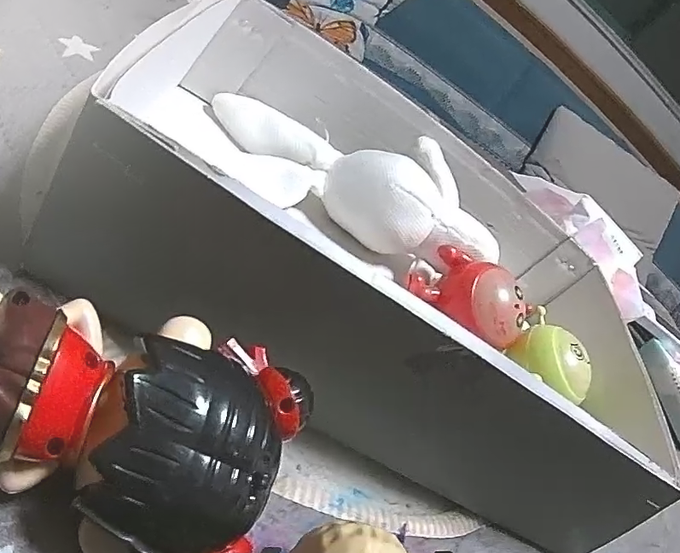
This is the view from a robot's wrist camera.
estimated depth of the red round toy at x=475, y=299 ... 29.7 cm
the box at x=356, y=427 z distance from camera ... 22.4 cm
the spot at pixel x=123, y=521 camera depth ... 13.2 cm
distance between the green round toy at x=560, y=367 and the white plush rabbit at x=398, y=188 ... 11.9 cm
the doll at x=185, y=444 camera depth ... 13.6 cm
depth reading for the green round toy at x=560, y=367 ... 30.0 cm
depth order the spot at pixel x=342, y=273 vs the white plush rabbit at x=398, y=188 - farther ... the white plush rabbit at x=398, y=188
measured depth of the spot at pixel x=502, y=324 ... 29.7 cm
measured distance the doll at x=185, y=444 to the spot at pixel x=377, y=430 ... 10.2 cm
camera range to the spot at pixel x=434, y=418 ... 21.8 cm
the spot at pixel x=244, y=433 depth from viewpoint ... 14.7 cm
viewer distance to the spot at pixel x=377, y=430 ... 22.4 cm
